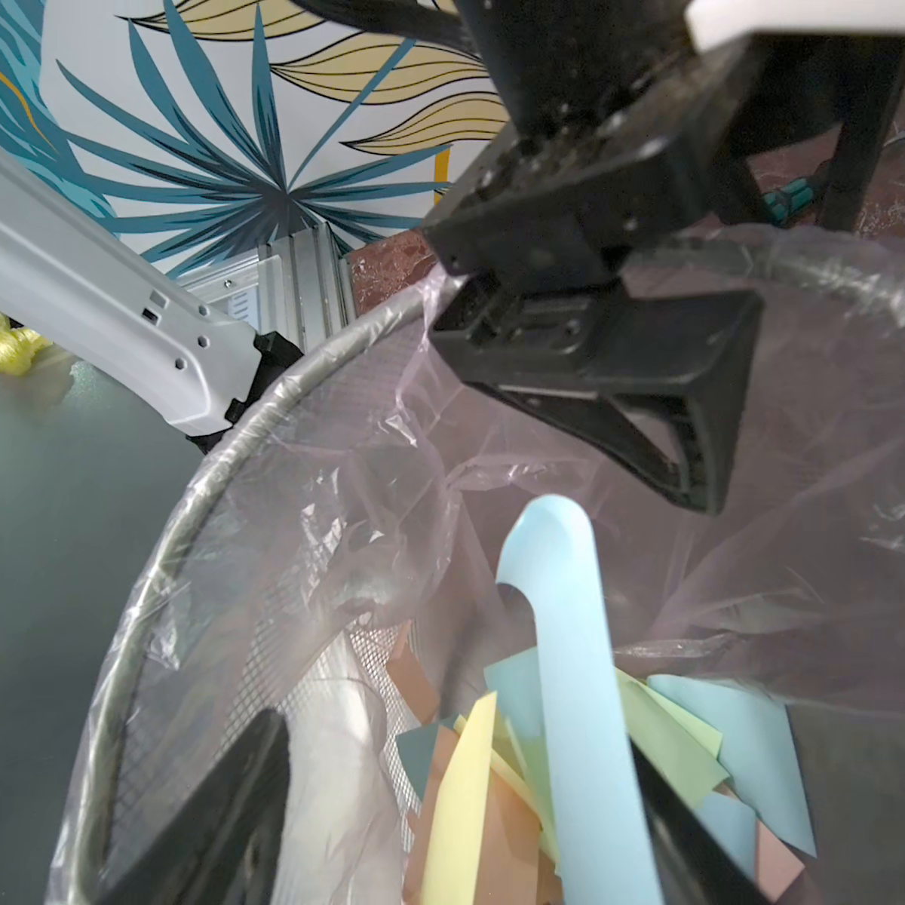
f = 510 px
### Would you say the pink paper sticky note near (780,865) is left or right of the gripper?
Right

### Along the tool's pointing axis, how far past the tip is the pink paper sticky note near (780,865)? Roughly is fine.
5 centimeters

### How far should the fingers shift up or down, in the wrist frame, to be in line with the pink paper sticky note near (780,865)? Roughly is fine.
Down by 14 centimeters

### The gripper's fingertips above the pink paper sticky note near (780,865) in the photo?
Yes

